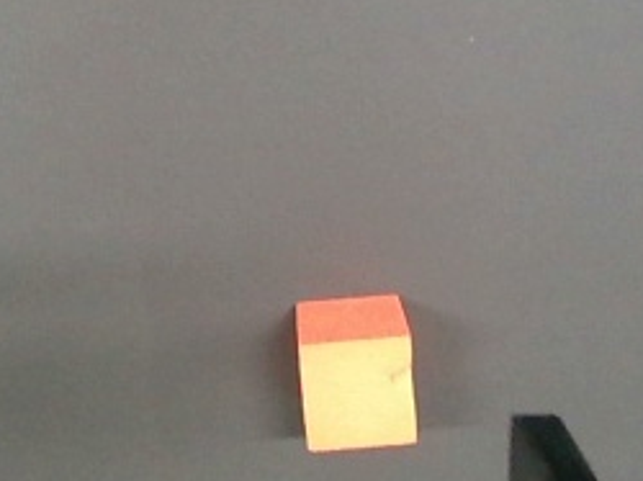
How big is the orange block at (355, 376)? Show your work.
True size ≈ 8.2 cm
Opposite edges: (350, 300), (361, 448)
Size in the image = √((361 - 350)² + (448 - 300)²) = 148 px
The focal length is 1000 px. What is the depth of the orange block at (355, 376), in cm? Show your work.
Depth = focal length · true size / size in the image = 1000 · 8.2 / 148 = 55.4 cm
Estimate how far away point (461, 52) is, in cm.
56.4
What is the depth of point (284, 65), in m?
0.566
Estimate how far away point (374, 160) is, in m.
0.575
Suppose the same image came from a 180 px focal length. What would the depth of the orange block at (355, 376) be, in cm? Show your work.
Depth = focal length · true size / size in the image = 180 · 8.2 / 148 = 10.0 cm
